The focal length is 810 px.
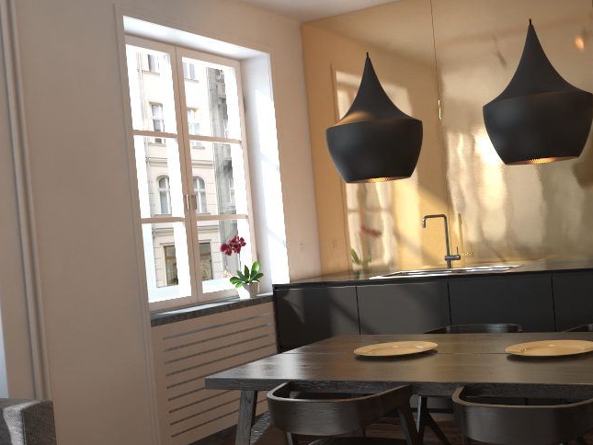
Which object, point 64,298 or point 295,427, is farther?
point 64,298

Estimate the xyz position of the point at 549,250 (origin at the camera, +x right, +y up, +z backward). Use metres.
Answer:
(1.65, -0.18, -5.22)

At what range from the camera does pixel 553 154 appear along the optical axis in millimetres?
2912

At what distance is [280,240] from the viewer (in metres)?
5.76

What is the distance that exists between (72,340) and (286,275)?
1.98 metres

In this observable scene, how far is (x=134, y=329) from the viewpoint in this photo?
443 centimetres

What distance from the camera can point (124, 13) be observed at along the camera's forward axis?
456 cm

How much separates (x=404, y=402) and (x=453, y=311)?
7.25 feet

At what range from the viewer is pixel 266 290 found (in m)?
5.84

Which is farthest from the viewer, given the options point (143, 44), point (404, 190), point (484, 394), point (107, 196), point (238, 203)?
point (238, 203)

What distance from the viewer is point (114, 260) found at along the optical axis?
4.35 m

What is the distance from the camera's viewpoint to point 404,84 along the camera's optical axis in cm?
573

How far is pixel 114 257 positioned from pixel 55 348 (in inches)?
23.7

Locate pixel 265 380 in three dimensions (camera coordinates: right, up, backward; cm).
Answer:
(-12, -60, -308)

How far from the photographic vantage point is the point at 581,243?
16.7ft

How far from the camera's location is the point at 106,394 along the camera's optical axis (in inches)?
166

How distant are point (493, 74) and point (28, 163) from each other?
3.04m

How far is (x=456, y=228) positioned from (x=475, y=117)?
2.51 feet

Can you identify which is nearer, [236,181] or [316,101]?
[316,101]

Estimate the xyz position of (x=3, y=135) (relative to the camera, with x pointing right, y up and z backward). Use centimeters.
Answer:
(-135, 40, -383)

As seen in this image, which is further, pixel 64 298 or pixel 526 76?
pixel 64 298

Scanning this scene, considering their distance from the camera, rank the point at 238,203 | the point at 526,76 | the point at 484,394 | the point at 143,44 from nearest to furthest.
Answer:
the point at 484,394 < the point at 526,76 < the point at 143,44 < the point at 238,203

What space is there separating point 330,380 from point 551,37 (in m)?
3.23
